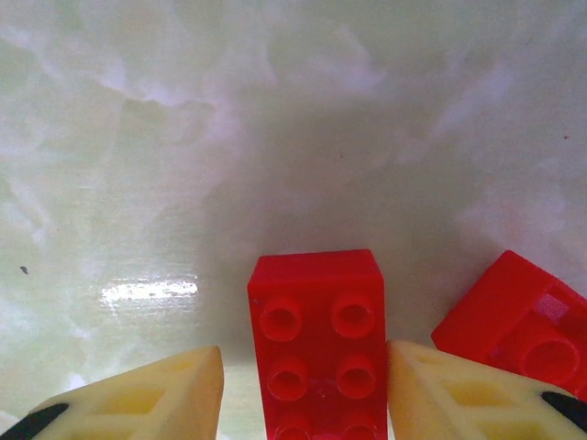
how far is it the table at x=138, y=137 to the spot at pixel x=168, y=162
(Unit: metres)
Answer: 0.010 m
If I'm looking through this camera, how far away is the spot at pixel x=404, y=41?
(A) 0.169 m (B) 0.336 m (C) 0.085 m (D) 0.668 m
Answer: C
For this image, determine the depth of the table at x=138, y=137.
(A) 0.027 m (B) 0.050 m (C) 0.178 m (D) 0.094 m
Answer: D
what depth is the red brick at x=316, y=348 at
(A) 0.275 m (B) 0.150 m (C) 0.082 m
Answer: C
